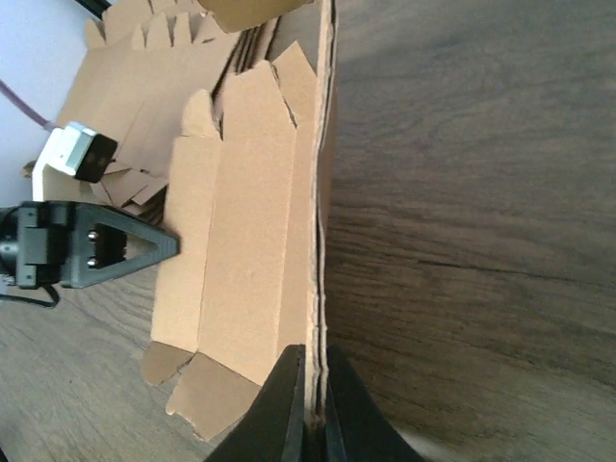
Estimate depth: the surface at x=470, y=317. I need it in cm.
19.3 cm
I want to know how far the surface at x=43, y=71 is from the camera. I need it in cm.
69.3 cm
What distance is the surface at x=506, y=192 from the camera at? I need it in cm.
20.3 cm
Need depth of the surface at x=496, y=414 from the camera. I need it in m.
0.172 m
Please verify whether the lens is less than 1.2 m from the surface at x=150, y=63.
yes
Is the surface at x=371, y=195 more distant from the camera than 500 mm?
no
